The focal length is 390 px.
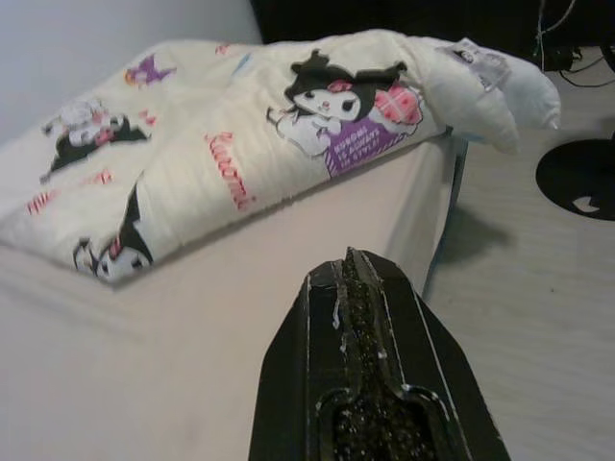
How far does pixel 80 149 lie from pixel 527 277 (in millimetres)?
1023

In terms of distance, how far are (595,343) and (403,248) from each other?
559mm

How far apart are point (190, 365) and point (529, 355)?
71.2 centimetres

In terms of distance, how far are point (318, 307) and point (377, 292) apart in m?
0.012

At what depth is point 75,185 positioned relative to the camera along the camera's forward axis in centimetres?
71.2

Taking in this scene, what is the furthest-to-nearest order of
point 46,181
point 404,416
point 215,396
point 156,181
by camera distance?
point 46,181, point 156,181, point 215,396, point 404,416

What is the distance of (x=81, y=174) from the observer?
73.8cm

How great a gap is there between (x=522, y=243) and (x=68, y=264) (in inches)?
39.03

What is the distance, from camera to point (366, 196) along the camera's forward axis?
1.965ft

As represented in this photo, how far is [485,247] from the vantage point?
3.362ft

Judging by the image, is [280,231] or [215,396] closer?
[215,396]

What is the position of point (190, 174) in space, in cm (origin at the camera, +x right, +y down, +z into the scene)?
(-17.1, -8.1, 56.8)

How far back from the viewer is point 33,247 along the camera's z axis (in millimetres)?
656

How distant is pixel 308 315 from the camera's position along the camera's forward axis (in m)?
0.073

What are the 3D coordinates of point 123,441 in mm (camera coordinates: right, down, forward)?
(-205, 230, 435)

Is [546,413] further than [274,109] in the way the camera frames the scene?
Yes

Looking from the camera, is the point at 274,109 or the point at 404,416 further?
the point at 274,109

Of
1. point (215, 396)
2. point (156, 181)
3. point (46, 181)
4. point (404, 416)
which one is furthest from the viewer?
point (46, 181)

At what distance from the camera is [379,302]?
7.6 centimetres

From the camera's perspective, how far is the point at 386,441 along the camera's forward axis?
2.29 inches

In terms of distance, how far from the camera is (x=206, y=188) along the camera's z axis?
1.845 ft

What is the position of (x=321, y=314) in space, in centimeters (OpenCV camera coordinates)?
(0.2, 1.5, 7.3)

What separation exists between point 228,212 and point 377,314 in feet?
1.726
